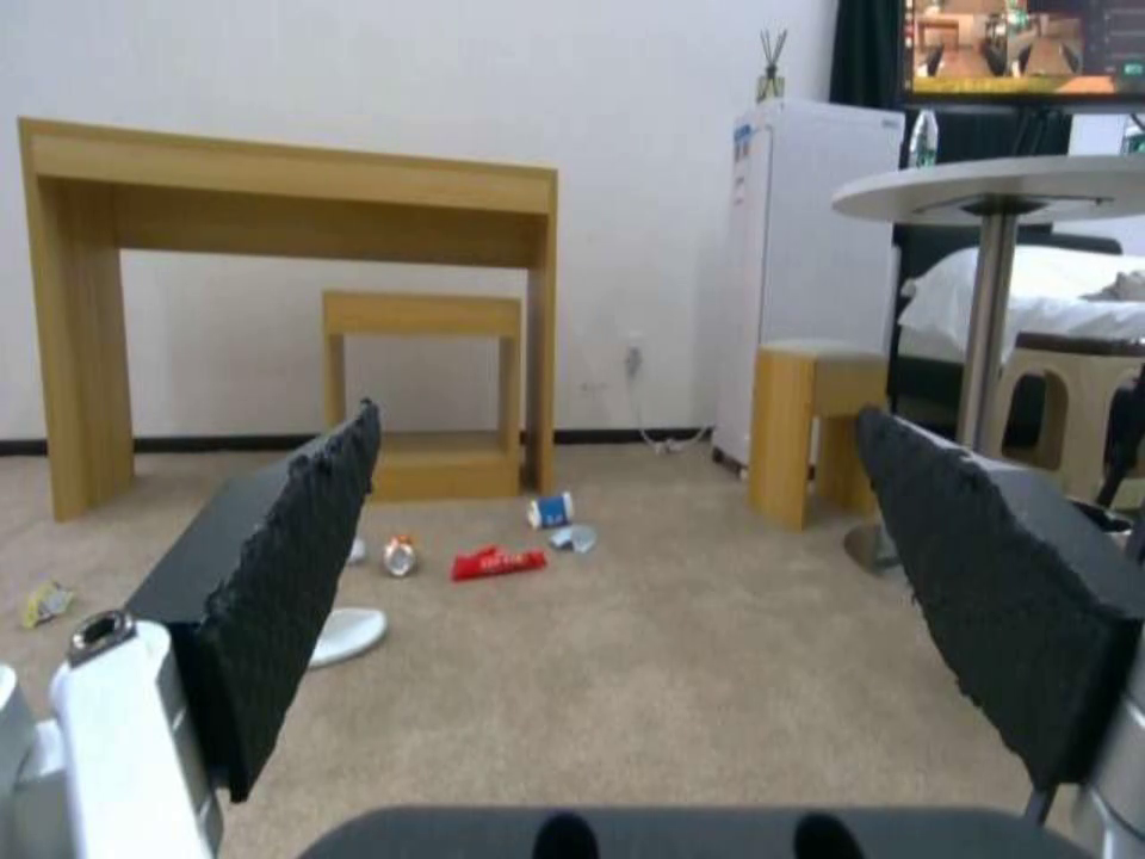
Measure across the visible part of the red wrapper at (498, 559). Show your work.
Real size ≈ 21.6 cm
Edges: (453, 567), (544, 553)
Size in the image = √((544 - 453)² + (567 - 553)²) = 92 px
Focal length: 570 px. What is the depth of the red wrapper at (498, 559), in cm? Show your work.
Depth = focal length · real size / size in the image = 570 · 21.6 / 92 = 133.8 cm
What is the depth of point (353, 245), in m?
1.90
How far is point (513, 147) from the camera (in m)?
2.27
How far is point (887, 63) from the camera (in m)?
2.59
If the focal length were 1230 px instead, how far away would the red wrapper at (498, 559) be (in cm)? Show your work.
Depth = focal length · real size / size in the image = 1230 · 21.6 / 92 = 288.8 cm
